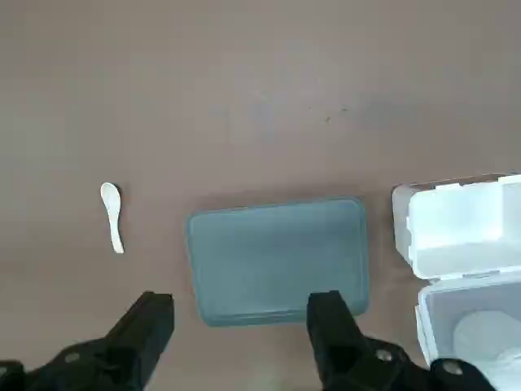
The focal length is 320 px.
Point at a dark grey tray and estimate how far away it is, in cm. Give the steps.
Location: (277, 257)
Edges: (191, 272), (368, 256)
Size in pixels = √((368 − 191)² + (272 − 256)²) = 178 px
Real size ≈ 35.5 cm
Depth = focal length × real size ÷ size in pixels = 320 × 35.5 ÷ 178 = 63.8 cm
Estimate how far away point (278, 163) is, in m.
0.600
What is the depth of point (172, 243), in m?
0.643
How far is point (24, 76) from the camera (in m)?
0.596
